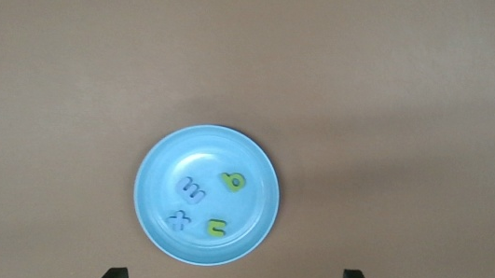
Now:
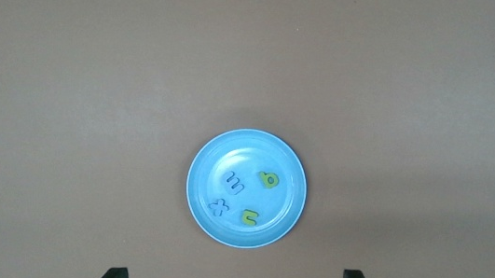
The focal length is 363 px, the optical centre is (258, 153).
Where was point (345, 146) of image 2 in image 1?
[319, 131]
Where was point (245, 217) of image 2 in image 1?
[211, 228]
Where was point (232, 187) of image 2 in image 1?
[191, 195]
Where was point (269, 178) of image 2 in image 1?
[234, 180]
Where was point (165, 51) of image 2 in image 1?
[85, 39]
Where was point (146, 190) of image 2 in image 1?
[89, 212]
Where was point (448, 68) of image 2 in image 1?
[432, 24]
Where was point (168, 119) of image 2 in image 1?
[102, 124]
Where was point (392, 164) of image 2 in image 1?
[376, 145]
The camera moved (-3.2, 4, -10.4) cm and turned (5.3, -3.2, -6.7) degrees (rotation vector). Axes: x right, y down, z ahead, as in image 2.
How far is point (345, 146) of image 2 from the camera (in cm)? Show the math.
Same point in image 1: (319, 131)
Lens distortion: small
Without the rotation = (319, 131) rotated by (-5.3, 3.2, 6.7) degrees = (340, 173)
Disparity in y = 173 - 146 = 27 px
Pixels from centre = 173 - 153 = 20 px
Depth = (focal length * move down - pixels from centre * move ahead) / disparity = (363 * 4 - 20 * (-10.4)) / 27 = (1452 - (-208)) / 27 = 1660 / 27 = 61.5 cm
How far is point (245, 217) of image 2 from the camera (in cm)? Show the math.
Same point in image 1: (211, 228)
Lens distortion: small
Without the rotation = (211, 228) rotated by (-5.3, 3.2, 6.7) degrees = (220, 258)
Disparity in y = 258 - 217 = 41 px
Pixels from centre = 258 - 153 = 105 px
Depth = (focal length * move down - pixels from centre * move ahead) / disparity = (363 * 4 - 105 * (-10.4)) / 41 = (1452 - (-1092)) / 41 = 2544 / 41 = 62.0 cm
